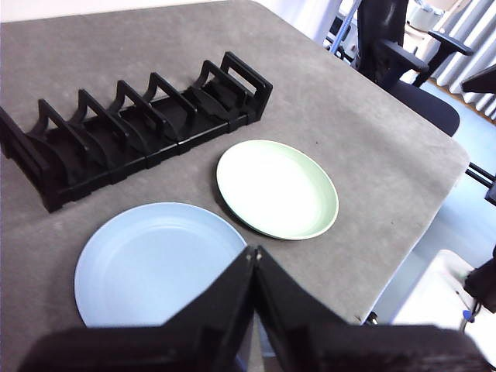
- required lateral move for the blue plate at (156, 263): Left.
- the blue plate at (156, 263) camera depth: 42 cm.
